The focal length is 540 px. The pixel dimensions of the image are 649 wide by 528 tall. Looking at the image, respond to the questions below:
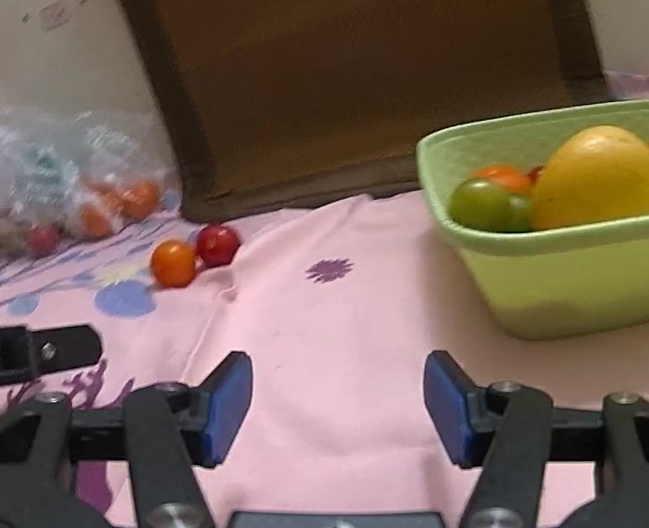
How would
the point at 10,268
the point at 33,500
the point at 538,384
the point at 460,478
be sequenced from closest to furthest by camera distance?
the point at 33,500 → the point at 460,478 → the point at 538,384 → the point at 10,268

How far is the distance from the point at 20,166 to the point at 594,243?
1.595 ft

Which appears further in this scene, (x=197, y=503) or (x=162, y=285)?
(x=162, y=285)

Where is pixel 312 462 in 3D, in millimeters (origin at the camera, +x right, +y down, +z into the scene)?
(-4, 68, 177)

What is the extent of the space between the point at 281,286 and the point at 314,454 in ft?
0.43

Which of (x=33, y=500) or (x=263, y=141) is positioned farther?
(x=263, y=141)

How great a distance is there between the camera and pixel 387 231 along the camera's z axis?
1.079 ft

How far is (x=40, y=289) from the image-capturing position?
377 mm

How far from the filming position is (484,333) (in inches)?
8.62

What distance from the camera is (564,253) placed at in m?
0.17

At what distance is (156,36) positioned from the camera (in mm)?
454

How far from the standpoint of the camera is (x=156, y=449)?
75 mm

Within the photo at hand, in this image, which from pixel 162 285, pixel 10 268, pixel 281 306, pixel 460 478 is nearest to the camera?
pixel 460 478

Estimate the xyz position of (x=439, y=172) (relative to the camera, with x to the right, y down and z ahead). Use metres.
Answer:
(0.063, -0.050, 0.290)

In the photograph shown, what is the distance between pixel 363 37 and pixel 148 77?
0.683ft

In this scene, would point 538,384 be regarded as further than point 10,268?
No

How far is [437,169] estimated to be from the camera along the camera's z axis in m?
0.29

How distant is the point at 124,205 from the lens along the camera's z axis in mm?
478

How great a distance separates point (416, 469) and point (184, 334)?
0.491ft

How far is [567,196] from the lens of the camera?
0.20 meters

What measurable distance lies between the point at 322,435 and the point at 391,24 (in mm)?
345

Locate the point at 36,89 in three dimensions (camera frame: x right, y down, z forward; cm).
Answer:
(-31.1, -18.3, 50.4)

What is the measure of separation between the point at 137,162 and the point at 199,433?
456 mm
